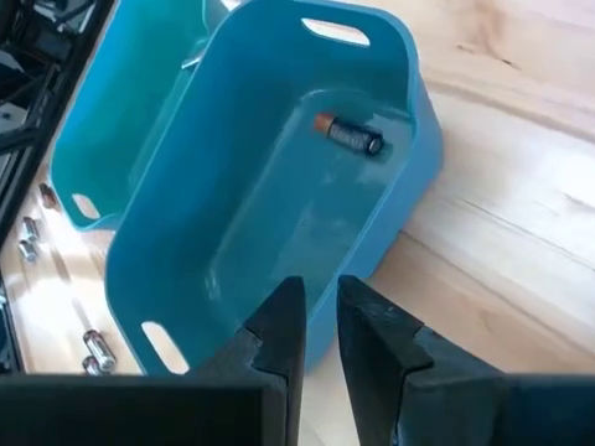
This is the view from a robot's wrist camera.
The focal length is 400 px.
[request] By how much does the camera's distance to the surface at x=62, y=281 exceed its distance to the surface at x=444, y=122?
[A] 10 inches
[B] 5 inches
[reply] [A] 10 inches
[request] Given the surface at x=32, y=342 and the surface at x=244, y=278, return the one closer to the camera.
[A] the surface at x=32, y=342
[B] the surface at x=244, y=278
[reply] [B] the surface at x=244, y=278
[request] From the camera, how far is the surface at x=37, y=32?
[A] 62 inches
[B] 22 inches
[C] 13 inches
[D] 37 inches
[reply] [B] 22 inches
[request] How far apart, point to point, are the surface at x=244, y=278 and the surface at x=445, y=187?
[A] 12 inches
[B] 6 inches
[C] 3 inches
[D] 23 inches
[reply] [B] 6 inches
[request] how far away is the surface at x=306, y=93 from the surface at x=32, y=342
[A] 19 inches
[B] 11 inches
[reply] [A] 19 inches
